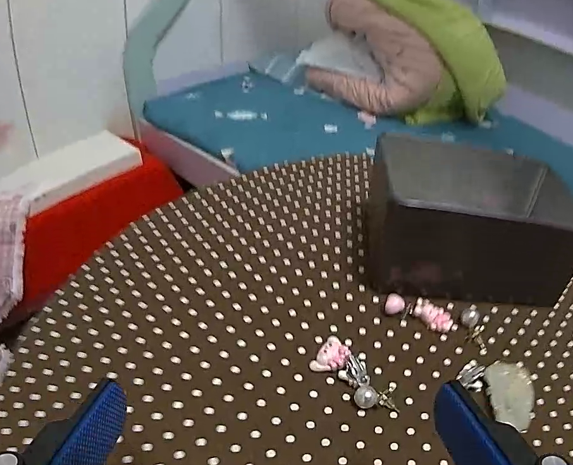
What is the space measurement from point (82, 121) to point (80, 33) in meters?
0.319

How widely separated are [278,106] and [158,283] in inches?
44.52

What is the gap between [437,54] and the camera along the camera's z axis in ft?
3.581

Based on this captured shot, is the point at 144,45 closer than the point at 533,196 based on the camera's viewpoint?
No

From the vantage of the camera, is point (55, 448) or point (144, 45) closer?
point (55, 448)

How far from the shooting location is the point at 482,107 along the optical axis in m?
1.193

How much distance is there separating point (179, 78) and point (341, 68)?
605mm

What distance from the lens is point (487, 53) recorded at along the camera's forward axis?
44.48 inches

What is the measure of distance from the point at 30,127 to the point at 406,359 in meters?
1.329

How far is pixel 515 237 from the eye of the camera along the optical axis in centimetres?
19.6

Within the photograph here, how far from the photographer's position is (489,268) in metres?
0.213

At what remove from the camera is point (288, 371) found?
19.0 cm

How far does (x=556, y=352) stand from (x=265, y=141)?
95.2 centimetres

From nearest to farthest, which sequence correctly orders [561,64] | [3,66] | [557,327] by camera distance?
[557,327] → [3,66] → [561,64]

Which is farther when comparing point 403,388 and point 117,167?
point 117,167

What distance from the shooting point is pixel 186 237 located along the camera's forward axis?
276 millimetres

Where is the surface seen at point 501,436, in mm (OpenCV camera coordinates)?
(52, 47, 72)

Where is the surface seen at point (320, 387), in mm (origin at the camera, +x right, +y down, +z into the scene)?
(18, 77, 183)

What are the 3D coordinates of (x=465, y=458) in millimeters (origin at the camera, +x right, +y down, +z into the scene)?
(47, 57, 80)

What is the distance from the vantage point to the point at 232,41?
4.787 ft

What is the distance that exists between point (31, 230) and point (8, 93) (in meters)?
0.493

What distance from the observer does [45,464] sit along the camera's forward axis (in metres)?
0.060

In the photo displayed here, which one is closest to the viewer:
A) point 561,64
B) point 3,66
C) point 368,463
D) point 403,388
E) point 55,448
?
point 55,448
